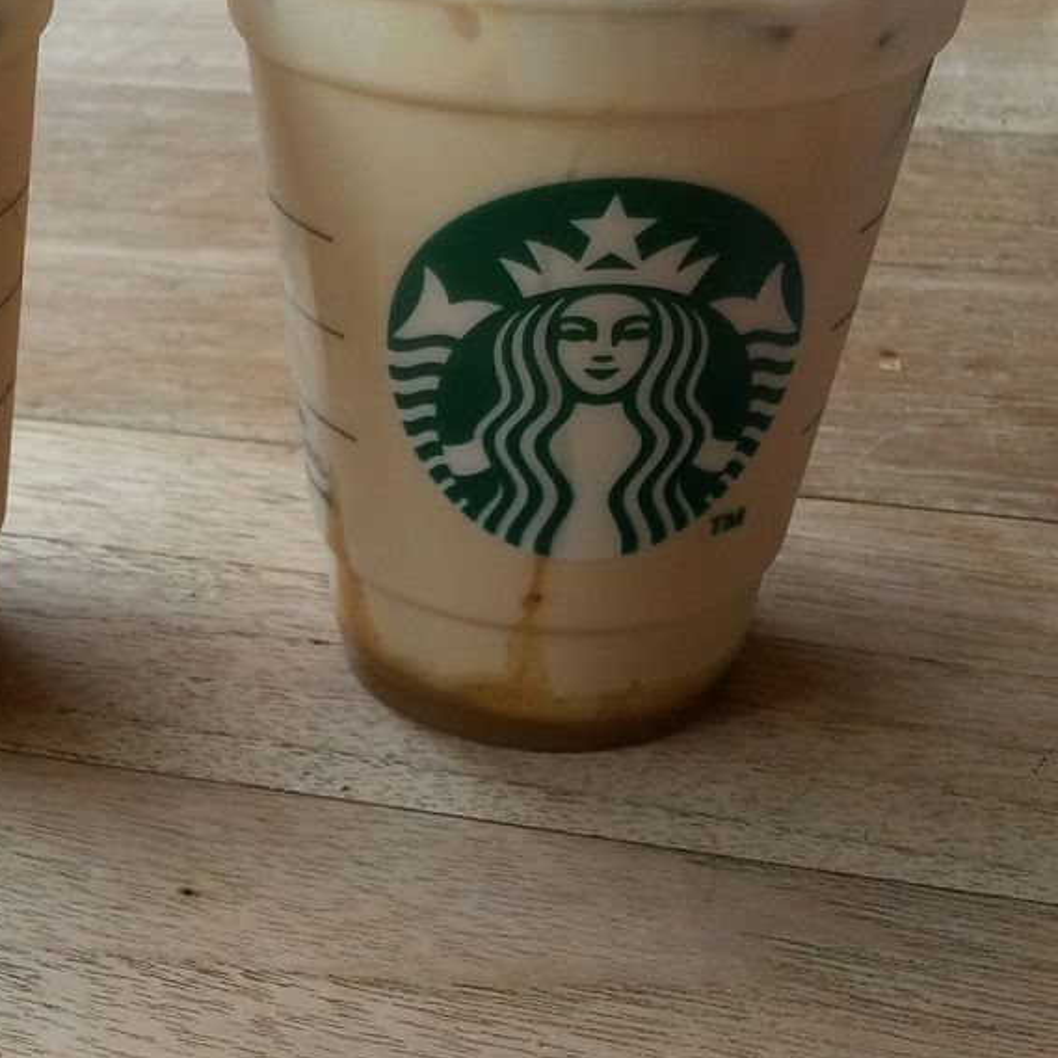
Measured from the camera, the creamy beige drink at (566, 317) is 347 mm away.
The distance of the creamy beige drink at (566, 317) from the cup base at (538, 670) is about 57 mm.
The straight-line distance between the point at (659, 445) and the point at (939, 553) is 89 mm.
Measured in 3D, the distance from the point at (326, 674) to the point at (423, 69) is 104 mm.
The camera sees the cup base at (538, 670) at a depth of 383 mm.
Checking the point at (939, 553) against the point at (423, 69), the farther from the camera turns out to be the point at (939, 553).
